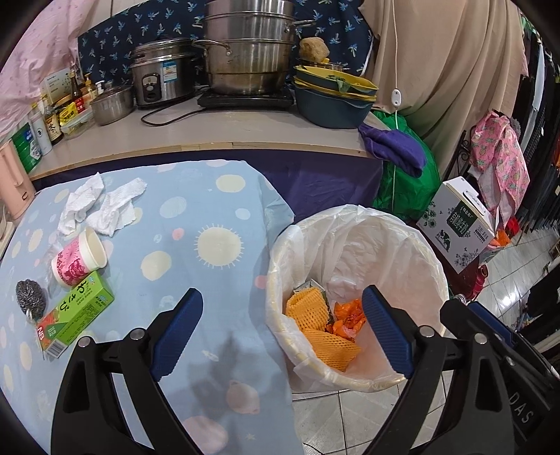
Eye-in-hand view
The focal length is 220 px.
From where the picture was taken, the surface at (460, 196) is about 20.7 in away.
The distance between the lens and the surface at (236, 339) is 8.1 in.
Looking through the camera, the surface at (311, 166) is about 23.0 in away.
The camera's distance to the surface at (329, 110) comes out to 18.3 in.
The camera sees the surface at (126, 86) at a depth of 19.7 in.
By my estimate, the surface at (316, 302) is 13.3 in from the camera.
